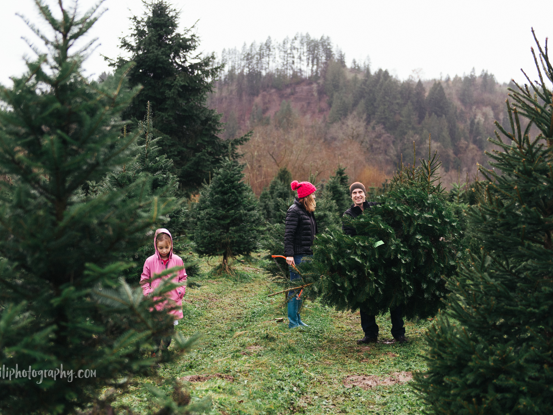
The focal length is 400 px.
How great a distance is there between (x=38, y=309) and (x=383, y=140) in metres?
63.4

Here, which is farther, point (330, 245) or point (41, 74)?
point (330, 245)

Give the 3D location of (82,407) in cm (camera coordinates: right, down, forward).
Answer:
(-100, 103, 206)

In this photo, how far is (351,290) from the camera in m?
5.27

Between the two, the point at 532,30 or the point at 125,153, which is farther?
the point at 532,30

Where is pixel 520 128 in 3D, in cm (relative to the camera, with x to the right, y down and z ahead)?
(168, -54, 279)

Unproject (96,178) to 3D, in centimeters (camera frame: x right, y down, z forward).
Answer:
(-105, -17, 233)

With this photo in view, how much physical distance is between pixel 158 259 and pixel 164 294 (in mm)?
3363

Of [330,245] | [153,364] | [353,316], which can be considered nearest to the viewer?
[153,364]

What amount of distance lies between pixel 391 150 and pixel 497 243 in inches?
2364

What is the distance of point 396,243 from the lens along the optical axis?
5.27 m

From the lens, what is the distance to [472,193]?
60.4 feet

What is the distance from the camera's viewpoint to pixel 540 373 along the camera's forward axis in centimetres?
247

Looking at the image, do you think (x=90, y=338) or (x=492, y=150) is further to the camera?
(x=492, y=150)

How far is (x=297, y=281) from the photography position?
5.11 m

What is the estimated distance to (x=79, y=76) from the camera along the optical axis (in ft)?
7.30

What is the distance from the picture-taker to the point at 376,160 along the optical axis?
6039cm

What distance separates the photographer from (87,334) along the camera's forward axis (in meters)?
2.05

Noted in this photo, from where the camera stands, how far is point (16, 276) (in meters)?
2.11

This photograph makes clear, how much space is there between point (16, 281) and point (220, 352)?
165 inches

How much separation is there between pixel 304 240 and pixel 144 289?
265cm

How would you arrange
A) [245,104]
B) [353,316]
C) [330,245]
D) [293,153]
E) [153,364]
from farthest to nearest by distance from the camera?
[245,104] → [293,153] → [353,316] → [330,245] → [153,364]

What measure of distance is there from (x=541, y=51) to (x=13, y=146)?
371 cm
